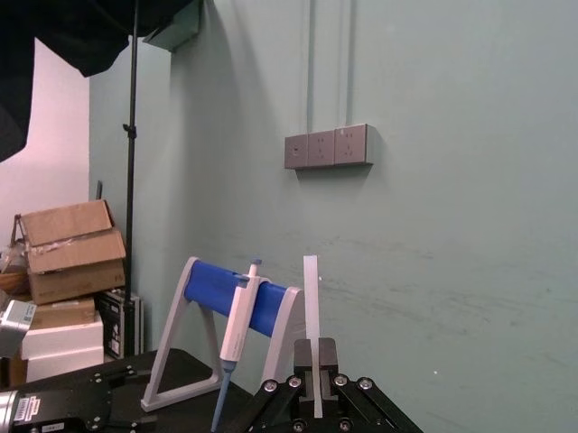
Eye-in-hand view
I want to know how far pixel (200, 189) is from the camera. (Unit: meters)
1.328 m
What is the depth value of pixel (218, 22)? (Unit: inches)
48.6 in
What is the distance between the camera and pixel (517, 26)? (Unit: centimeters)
60.3 cm
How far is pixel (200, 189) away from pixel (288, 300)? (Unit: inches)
37.6 in
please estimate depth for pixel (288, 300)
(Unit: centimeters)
46.5 cm
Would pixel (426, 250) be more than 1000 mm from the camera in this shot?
no
